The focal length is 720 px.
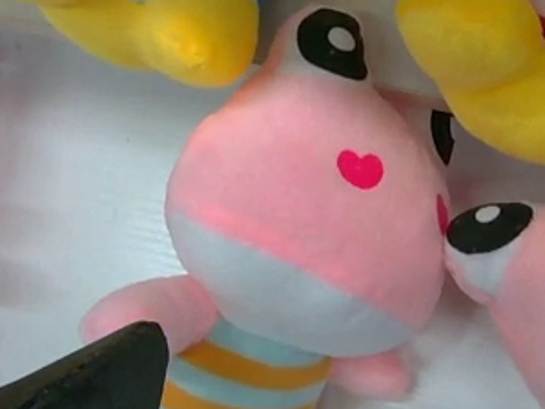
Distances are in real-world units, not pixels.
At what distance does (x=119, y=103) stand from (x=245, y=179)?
176 mm

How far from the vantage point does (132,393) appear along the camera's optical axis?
0.134 m

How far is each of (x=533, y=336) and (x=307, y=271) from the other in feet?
0.241

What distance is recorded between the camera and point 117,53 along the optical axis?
0.259m

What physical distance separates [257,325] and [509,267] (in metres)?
0.086

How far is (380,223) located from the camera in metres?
0.228

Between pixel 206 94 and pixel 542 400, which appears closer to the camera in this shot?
pixel 542 400

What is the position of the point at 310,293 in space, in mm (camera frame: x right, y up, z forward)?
(12, -28, 227)

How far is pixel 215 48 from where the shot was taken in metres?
0.226

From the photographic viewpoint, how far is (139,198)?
367mm

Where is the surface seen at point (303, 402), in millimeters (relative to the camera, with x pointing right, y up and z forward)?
(12, -74, 268)

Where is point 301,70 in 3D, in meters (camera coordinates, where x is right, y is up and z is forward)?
(0.010, 0.044, 0.241)

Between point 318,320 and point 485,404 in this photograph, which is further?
point 485,404

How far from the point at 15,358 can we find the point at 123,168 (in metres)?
0.106

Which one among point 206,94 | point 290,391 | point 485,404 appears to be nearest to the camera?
point 290,391

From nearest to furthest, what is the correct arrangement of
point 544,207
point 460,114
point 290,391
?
point 460,114 < point 544,207 < point 290,391

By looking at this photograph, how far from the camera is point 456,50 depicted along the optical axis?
0.178 m

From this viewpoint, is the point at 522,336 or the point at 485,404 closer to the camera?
the point at 522,336

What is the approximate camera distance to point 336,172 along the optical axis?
22.7cm

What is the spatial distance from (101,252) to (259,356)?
0.144m

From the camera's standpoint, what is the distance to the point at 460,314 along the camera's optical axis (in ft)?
0.977

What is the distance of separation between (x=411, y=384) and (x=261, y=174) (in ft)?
0.418

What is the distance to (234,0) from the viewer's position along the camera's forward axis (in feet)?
0.775
